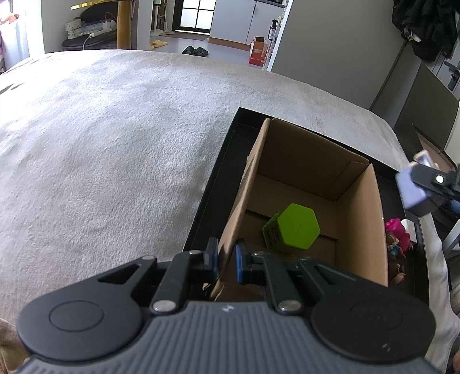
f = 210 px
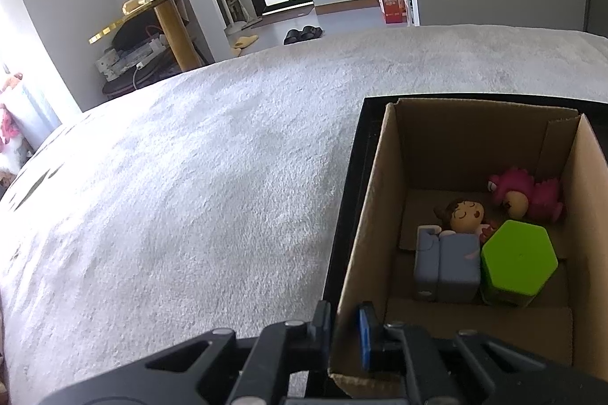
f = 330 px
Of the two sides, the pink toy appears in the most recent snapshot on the right.
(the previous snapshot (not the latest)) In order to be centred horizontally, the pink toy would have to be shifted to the left.
